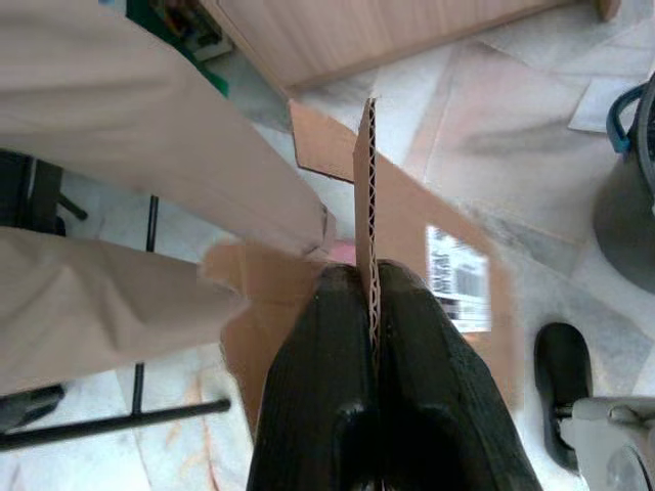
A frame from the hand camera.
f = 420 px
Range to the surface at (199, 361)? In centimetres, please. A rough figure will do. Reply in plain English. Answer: The depth of the surface at (199, 361) is 79 centimetres.
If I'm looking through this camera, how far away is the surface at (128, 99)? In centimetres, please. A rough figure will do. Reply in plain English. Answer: Measured from the camera, the surface at (128, 99) is 25 centimetres away.
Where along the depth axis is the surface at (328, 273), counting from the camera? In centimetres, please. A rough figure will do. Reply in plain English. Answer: The range from the camera to the surface at (328, 273) is 8 centimetres.
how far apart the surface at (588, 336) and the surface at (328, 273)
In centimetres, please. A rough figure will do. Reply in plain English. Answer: The segment joining the surface at (588, 336) and the surface at (328, 273) has a length of 64 centimetres.
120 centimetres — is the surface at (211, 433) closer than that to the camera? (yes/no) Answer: Yes
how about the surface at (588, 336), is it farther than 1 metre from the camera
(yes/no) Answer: No
